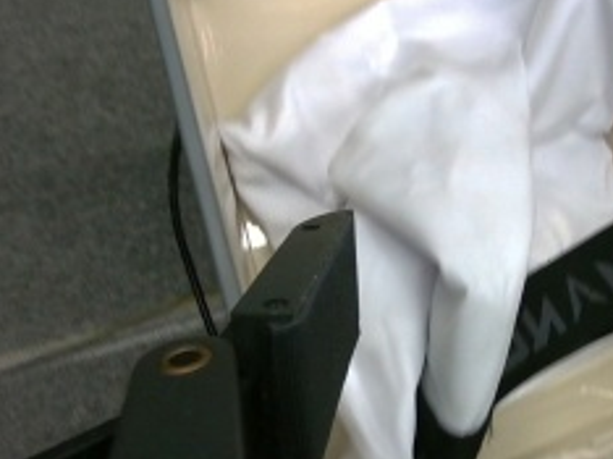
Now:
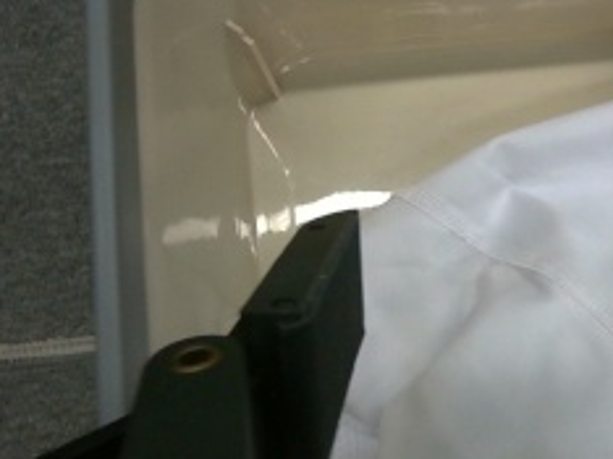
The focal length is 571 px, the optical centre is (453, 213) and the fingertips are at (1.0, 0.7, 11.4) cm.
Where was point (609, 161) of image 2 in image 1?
[463, 12]
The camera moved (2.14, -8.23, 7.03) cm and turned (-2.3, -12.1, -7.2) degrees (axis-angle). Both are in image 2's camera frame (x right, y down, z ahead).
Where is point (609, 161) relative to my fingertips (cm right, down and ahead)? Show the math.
Match in image 1: (463, 12)
Lens distortion: small
Without the rotation = (463, 12) rotated by (2.3, 12.1, 7.2) degrees = (615, -10)
Parallax in y = -10 − 161 = -171 px
Pixels from centre = -10 − 213 = -223 px
Depth = (focal length × move down − pixels from centre × move ahead) ÷ parallax = (571 × (-8.23) − (-223) × 7.03) ÷ (-171) = (-4699.33 − (-1567.69)) ÷ (-171) = -3131.64 ÷ (-171) = 18.3 cm
Right of the camera = (x − centre x) × depth ÷ focal length = (609 − 453) × 18.3 ÷ 571 = 5.0 cm
Down from the camera = (y − centre y) × depth ÷ focal length = (161 − 213) × 18.3 ÷ 571 = -1.7 cm
Offset = (right, down, depth) − fingertips = (5.0, -1.7, 18.3) − (1.0, 0.7, 11.4) = (4.0, -2.4, 6.9) cm
Would the fingertips close on that exact spot? no
